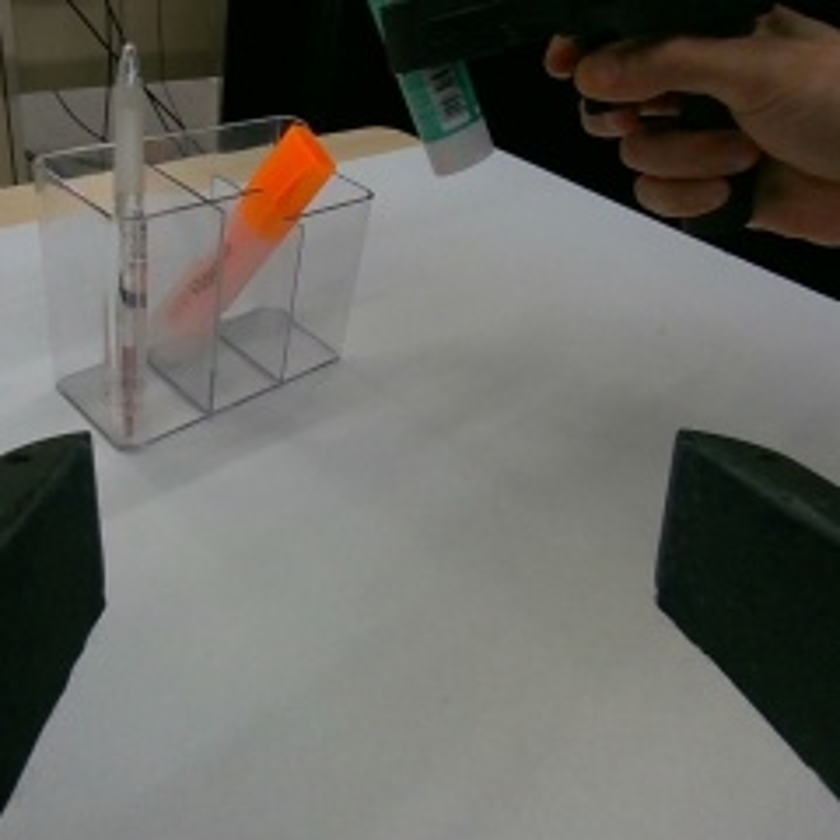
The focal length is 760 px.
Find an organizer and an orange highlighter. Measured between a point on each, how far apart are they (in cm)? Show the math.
Organizer: at (225, 348), depth ≈ 31.0 cm
Orange highlighter: at (299, 166), depth ≈ 28.6 cm
Offset in the image plane ≈ 7.3 cm
Depth offset = 31.0 − 28.6 = 2.4 cm
Total distance = √(offset in the image plane² + depth offset²) = √(7.3² + 2.4²) = 7.7 cm
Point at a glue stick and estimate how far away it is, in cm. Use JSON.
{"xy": [439, 89], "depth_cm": 28.3}
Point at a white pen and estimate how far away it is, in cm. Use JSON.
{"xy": [127, 96], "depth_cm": 28.2}
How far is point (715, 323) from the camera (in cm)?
46.8
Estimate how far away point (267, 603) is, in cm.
26.2
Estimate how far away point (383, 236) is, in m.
0.51
